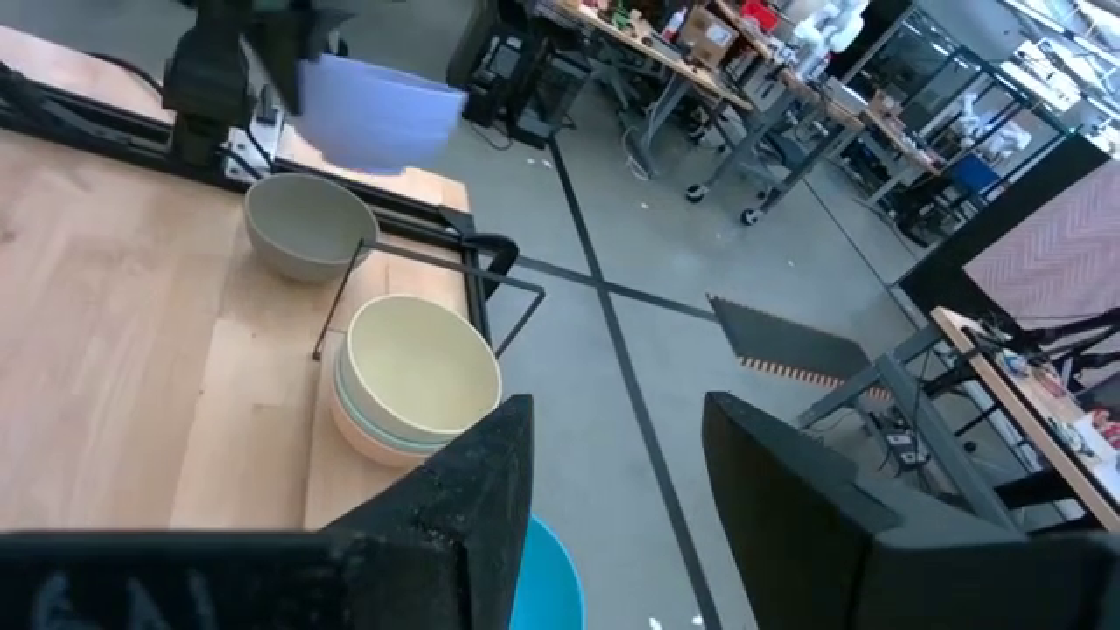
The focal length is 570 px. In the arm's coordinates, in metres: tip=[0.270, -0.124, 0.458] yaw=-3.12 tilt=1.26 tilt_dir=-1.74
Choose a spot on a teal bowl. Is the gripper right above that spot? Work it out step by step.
Teal bowl: pixel (534, 601)
Where the gripper would land: below the picture
Error right in the picture: about 0.163 m
Error up in the picture: about 0.117 m
Picture right, in the arm's axes = (cos(yaw), sin(yaw)) = (cos(-3.12), sin(-3.12)) = (-1.000, -0.022)
Picture up, in the arm's axes = (-sin(yaw), cos(yaw)) = (0.022, -1.000)
Move = error right * picture right + error up * picture up = 0.163 * (-1.000, -0.022) + 0.117 * (0.022, -1.000) = (-0.160, -0.121) m
Goal = tip + move = (0.270, -0.124) + (-0.160, -0.121) = (0.110, -0.245) m
Length of the move = sqrt((-0.160)^2 + (-0.121)^2) = 0.201 m
Lined up (within 0.02 m)? 0.201 >= 0.02, so no
